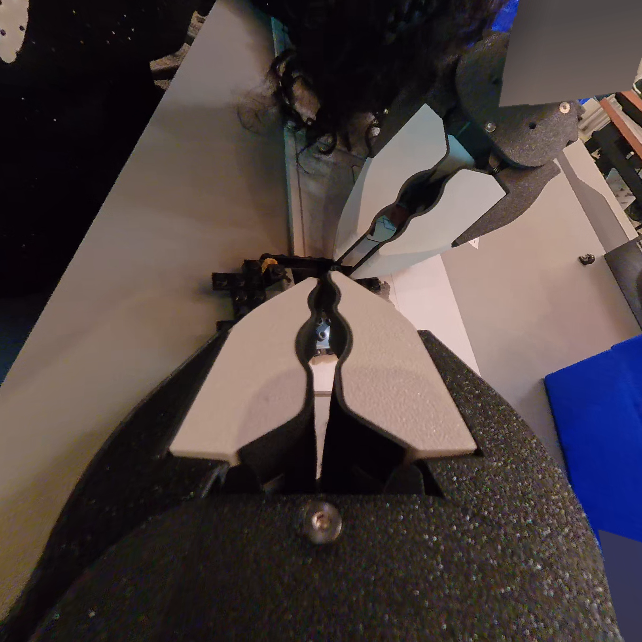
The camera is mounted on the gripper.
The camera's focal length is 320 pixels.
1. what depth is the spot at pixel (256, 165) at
Maybe 20.3 cm.
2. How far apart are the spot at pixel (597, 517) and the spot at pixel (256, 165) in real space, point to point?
Estimated: 30.1 cm.
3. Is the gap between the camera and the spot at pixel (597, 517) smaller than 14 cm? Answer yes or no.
no
